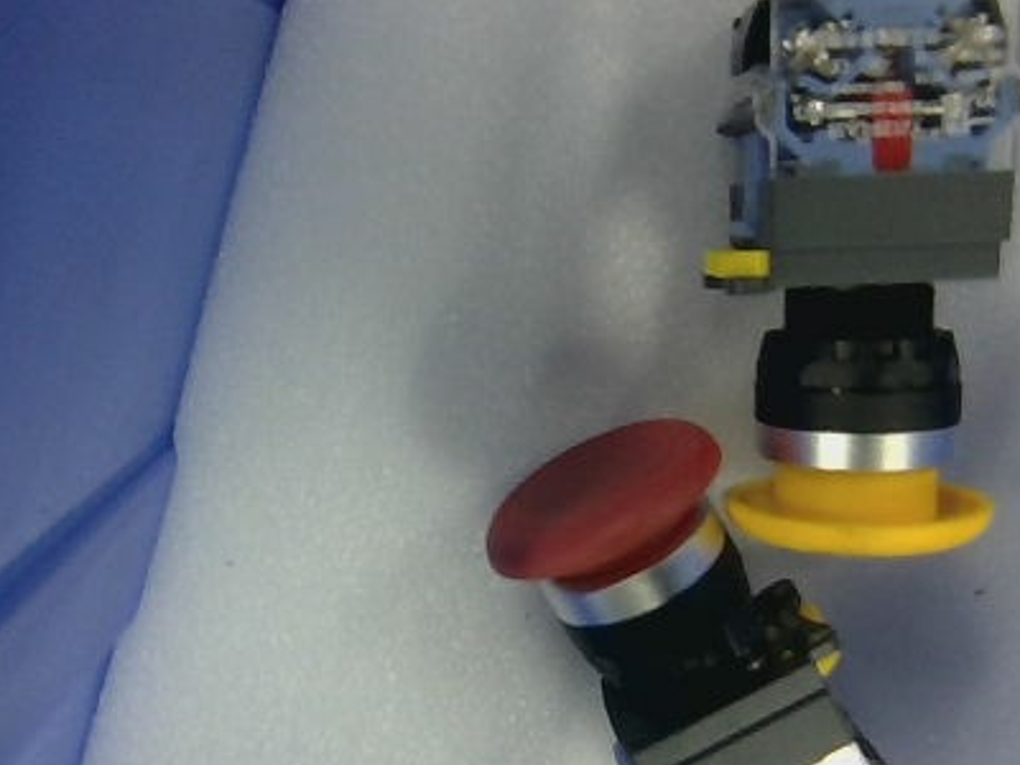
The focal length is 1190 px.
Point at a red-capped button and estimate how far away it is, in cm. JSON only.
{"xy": [613, 503], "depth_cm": 17.3}
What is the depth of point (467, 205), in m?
0.19
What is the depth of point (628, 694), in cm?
18.3
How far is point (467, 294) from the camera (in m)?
0.19
